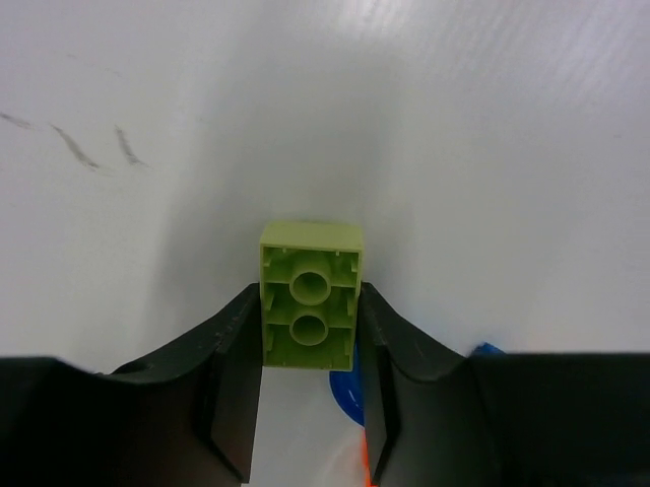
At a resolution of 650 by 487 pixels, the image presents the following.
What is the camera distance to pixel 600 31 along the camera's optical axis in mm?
114

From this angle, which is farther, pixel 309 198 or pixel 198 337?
pixel 309 198

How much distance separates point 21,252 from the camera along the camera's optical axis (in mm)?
147

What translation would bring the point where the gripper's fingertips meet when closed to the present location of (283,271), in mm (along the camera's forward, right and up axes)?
(-24, -7, 10)

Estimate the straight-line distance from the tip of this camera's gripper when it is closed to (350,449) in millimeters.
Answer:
87

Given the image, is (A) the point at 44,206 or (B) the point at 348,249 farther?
(A) the point at 44,206

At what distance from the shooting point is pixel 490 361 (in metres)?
0.03

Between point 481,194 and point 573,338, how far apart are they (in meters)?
0.07

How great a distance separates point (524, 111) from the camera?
0.402 ft

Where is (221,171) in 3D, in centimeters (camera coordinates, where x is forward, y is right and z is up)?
(13.3, -3.6, 2.4)

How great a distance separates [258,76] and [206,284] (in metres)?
0.08

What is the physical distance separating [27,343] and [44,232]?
54mm

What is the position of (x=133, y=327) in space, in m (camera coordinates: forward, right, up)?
(0.159, -0.078, -0.034)

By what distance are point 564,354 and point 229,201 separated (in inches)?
4.66

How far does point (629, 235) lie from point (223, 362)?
142 mm

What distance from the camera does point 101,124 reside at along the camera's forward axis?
0.13 meters

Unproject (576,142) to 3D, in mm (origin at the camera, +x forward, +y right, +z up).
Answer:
(126, 79, 32)

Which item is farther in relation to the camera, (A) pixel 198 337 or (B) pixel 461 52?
(B) pixel 461 52

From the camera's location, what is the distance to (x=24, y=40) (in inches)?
4.65

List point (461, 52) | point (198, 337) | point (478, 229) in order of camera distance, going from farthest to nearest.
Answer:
point (478, 229) > point (461, 52) > point (198, 337)

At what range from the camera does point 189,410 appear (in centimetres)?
6.5

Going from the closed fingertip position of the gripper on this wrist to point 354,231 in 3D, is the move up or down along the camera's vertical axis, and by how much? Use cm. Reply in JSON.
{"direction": "up", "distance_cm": 2.3}

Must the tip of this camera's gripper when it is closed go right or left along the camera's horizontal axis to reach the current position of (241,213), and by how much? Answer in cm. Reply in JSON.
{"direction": "left", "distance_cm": 2.4}

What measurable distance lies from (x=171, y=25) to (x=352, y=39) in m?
0.05

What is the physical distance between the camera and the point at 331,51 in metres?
0.12

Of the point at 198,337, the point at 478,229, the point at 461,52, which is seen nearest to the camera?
the point at 198,337

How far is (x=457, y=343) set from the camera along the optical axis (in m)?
0.16
